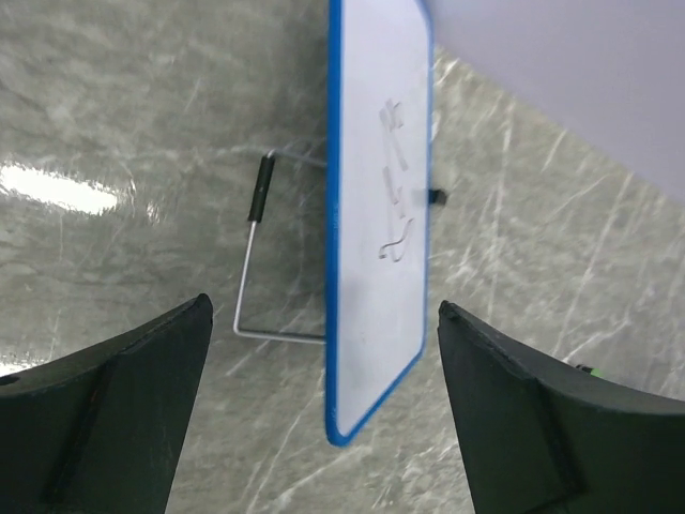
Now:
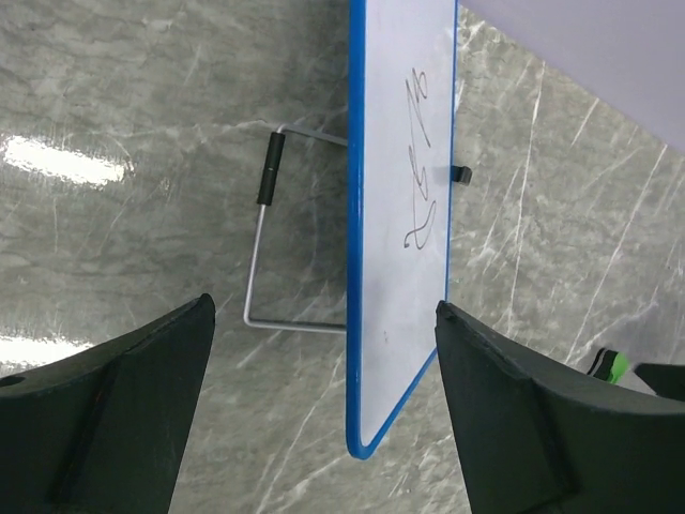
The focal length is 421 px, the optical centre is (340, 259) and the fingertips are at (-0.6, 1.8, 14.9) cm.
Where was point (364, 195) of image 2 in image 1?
[339, 206]
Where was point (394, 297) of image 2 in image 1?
[369, 300]
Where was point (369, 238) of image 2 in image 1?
[344, 243]
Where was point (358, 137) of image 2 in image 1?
[333, 156]
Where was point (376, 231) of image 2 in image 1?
[353, 240]
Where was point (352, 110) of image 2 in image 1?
[330, 131]
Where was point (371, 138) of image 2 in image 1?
[346, 158]
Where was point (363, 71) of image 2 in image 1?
[340, 96]
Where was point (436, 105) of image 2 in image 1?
[412, 133]
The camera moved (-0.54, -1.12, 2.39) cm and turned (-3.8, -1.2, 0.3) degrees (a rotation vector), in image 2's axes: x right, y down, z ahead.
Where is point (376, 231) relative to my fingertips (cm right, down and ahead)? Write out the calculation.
Same point in image 1: (353, 240)
Lens distortion: small
Without the rotation = (353, 240) rotated by (3.8, 1.2, -0.3) degrees = (362, 212)
Parallax in y = 212 - 231 = -19 px
Pixels from centre = 212 - 259 = -47 px
Depth = (focal length · move down - pixels from centre · move ahead) / parallax = (421 · (-1.12) - (-47) · 2.39) / (-19) = (-471.52 - (-112.33)) / (-19) = -359.19 / (-19) = 18.9 cm
Right of the camera = (x - centre x) · depth / focal length = (376 - 340) · 18.9 / 421 = 1.6 cm
Down from the camera = (y - centre y) · depth / focal length = (231 - 259) · 18.9 / 421 = -1.3 cm
From the fingertips = (right, down, depth) - fingertips = (1.6, -1.3, 18.9) - (-0.6, 1.8, 14.9) = (2.2, -3.1, 4.0) cm
Would closing now pinch that exact spot? no
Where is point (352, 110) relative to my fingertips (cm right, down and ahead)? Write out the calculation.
Same point in image 1: (330, 131)
Lens distortion: small
Without the rotation = (330, 131) rotated by (3.8, 1.2, -0.3) degrees = (338, 100)
Parallax in x = 338 - 352 = -14 px
Pixels from centre = 338 - 340 = -2 px
Depth = (focal length · move right - pixels from centre · move ahead) / parallax = (421 · (-0.54) - (-2) · 2.39) / (-14) = (-227.34 - (-4.78)) / (-14) = -222.56 / (-14) = 15.9 cm
Right of the camera = (x - centre x) · depth / focal length = (352 - 340) · 15.9 / 421 = 0.5 cm
Down from the camera = (y - centre y) · depth / focal length = (110 - 259) · 15.9 / 421 = -5.6 cm
From the fingertips = (right, down, depth) - fingertips = (0.5, -5.6, 15.9) - (-0.6, 1.8, 14.9) = (1.1, -7.4, 1.0) cm
Would closing now pinch that exact spot? no
